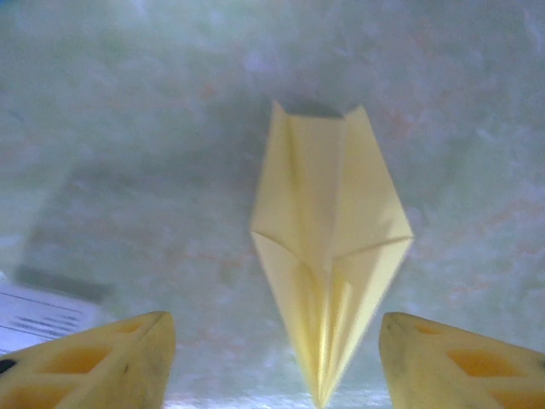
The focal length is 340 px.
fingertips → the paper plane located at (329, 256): 135 mm
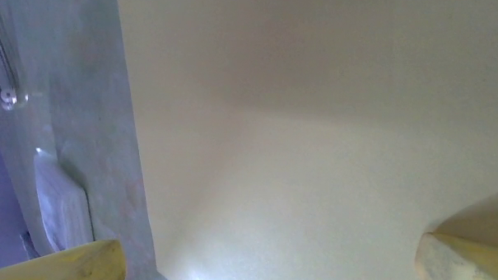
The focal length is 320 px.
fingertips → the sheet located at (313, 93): 50 mm
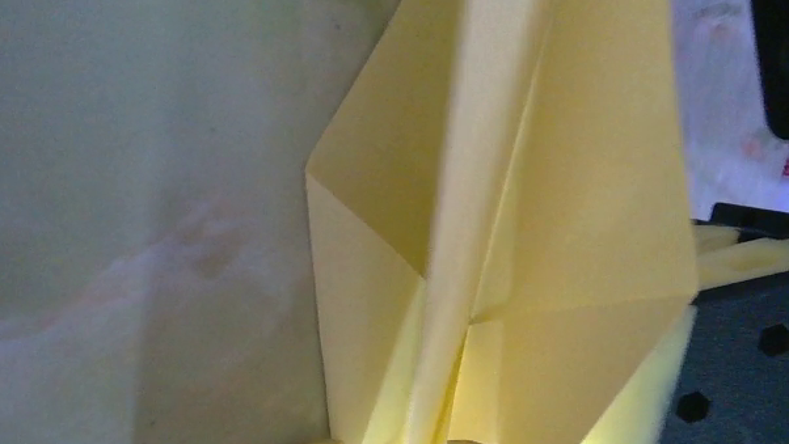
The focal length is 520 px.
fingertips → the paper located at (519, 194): 49 mm
